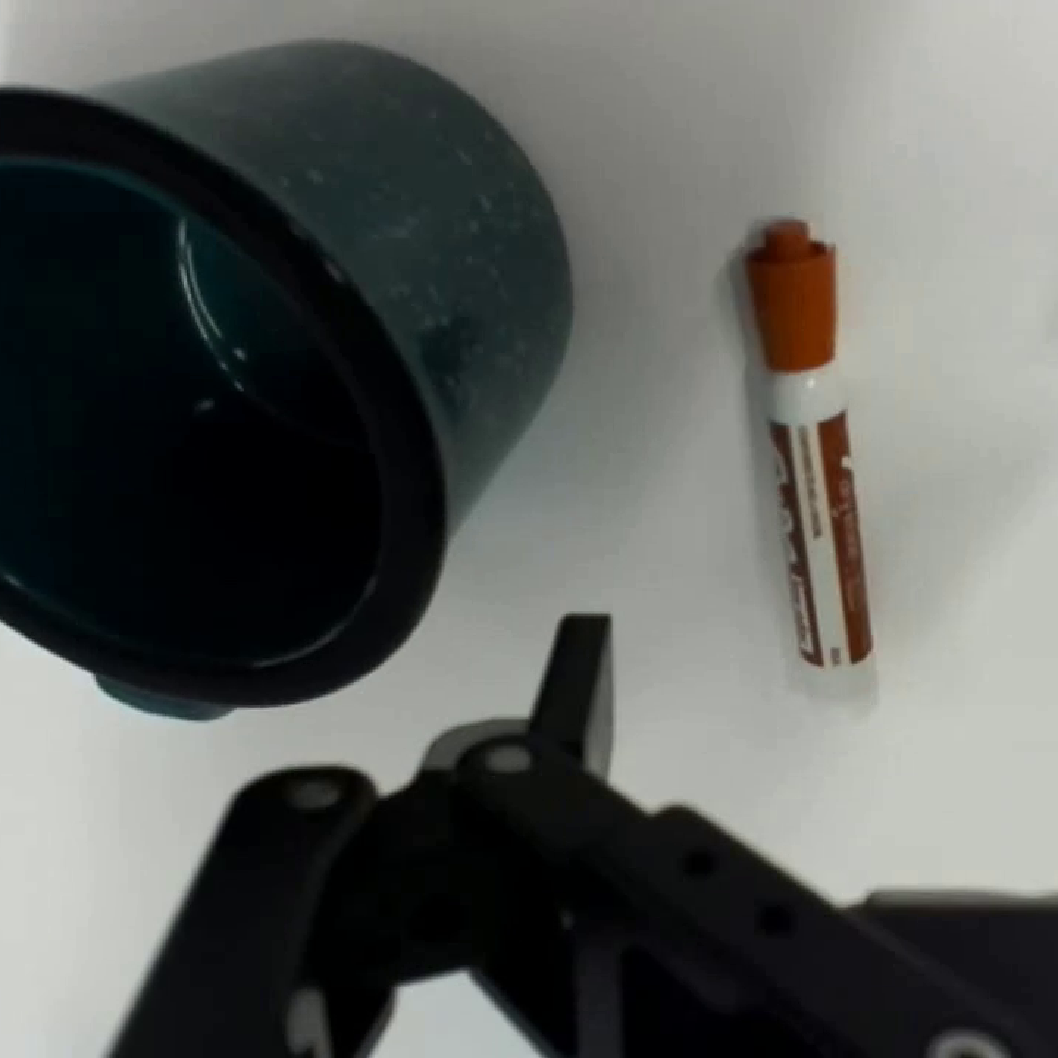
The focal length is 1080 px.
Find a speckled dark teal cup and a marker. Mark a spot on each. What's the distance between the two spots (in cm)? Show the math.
Speckled dark teal cup: at (190, 284), depth ≈ 22.0 cm
Marker: at (791, 262), depth ≈ 21.5 cm
Difference across the image ≈ 12.2 cm
Depth difference = 22.0 - 21.5 = 0.5 cm
Distance = sqrt(difference across the image^2 + depth difference^2) = sqrt(12.2^2 + 0.5^2) = 12.2 cm
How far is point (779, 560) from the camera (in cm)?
26.2
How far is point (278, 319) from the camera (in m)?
0.23
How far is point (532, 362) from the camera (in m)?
0.22
